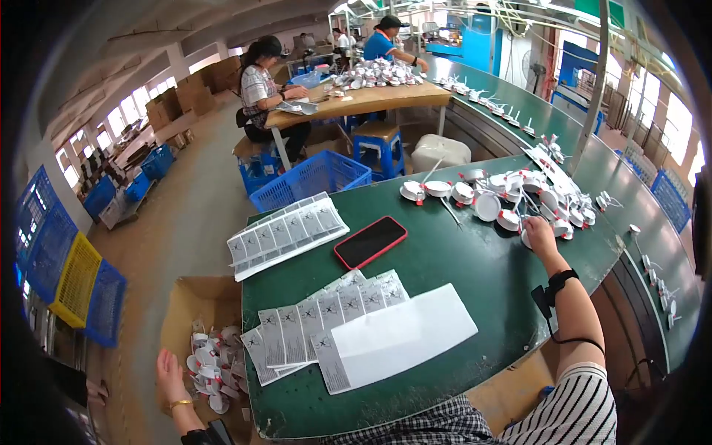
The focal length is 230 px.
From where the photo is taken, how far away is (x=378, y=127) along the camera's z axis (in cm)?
228.1

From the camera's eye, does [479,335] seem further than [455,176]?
No

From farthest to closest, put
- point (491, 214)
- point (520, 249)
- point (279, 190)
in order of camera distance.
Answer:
point (279, 190) > point (491, 214) > point (520, 249)

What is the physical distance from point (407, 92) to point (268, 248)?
1.359 m

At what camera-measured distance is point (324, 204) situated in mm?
603

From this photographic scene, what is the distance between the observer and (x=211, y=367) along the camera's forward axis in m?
0.416

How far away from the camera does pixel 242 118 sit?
1.377m

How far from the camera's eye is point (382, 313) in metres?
0.408

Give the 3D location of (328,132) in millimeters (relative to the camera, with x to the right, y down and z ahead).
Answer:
(-376, -946, 2227)

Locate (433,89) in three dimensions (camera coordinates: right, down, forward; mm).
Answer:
(505, -974, 1397)

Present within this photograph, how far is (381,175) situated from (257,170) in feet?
3.522

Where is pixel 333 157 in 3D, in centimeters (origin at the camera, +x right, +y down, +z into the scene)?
(-21.2, -45.6, 151.9)

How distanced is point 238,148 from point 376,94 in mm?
1123

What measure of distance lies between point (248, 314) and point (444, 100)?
159.8cm

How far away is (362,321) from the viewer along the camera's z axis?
39.9cm

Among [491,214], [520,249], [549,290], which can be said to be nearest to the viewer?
[549,290]

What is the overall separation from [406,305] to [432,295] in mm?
56

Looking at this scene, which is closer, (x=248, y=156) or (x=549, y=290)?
(x=549, y=290)

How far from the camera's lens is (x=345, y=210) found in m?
0.631

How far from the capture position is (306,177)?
156.0 centimetres

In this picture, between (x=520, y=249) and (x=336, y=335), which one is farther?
(x=520, y=249)

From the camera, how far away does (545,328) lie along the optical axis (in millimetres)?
330

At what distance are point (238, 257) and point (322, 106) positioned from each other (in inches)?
39.95
